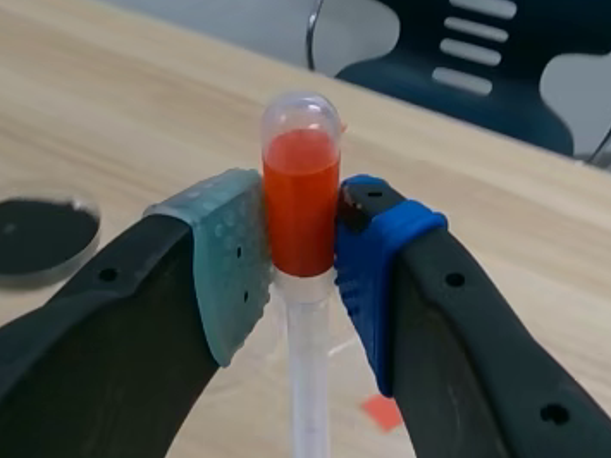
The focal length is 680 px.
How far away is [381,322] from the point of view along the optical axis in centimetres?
9.2

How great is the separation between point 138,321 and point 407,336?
3.3 centimetres

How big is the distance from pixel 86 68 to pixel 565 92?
4.004 ft

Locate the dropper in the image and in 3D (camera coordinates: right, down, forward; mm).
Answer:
(300, 179), at (-1, -7, 94)

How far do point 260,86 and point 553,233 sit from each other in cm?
27.6

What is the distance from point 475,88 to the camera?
1176 millimetres

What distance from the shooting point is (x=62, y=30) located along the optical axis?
631 millimetres

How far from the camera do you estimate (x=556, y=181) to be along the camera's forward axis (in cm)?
52.6

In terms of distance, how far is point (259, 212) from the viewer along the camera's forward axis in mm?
102

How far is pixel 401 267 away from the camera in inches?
3.30

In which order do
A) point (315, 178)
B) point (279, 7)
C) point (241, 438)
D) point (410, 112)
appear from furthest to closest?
point (279, 7) > point (410, 112) > point (241, 438) > point (315, 178)

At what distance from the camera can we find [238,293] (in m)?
0.104

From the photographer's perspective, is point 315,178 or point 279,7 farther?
point 279,7

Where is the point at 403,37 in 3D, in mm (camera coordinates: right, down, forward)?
(173, -338, 1159)

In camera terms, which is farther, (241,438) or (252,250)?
(241,438)

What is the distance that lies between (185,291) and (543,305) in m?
0.383

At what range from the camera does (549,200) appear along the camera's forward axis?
1.667 ft

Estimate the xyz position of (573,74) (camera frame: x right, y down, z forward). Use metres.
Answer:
(0.609, -0.349, 1.463)
